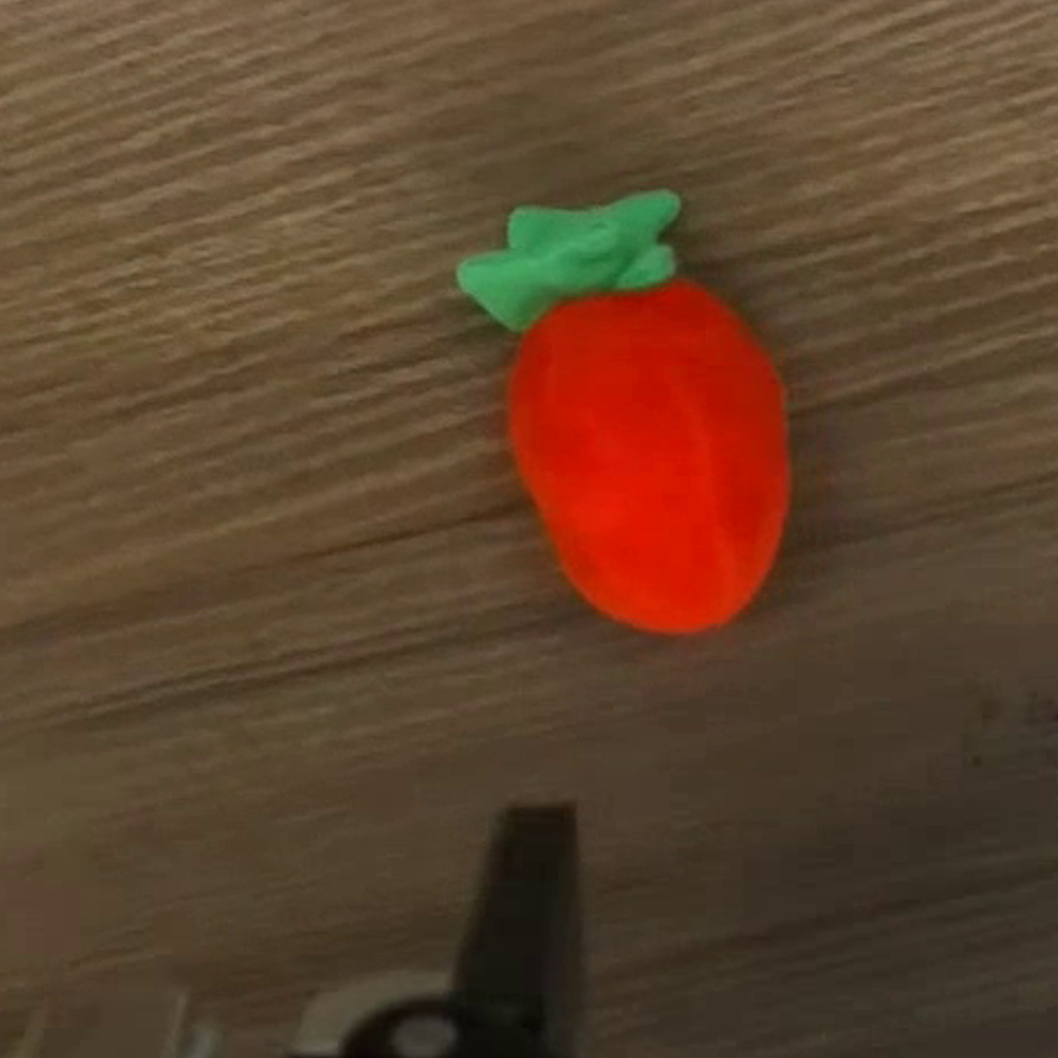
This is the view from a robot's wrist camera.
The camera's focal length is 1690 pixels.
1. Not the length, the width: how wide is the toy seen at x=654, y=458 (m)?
Maybe 0.045 metres.
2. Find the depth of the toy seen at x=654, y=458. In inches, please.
Approximately 10.5 inches.
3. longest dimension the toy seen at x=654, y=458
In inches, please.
I'd say 2.9 inches.
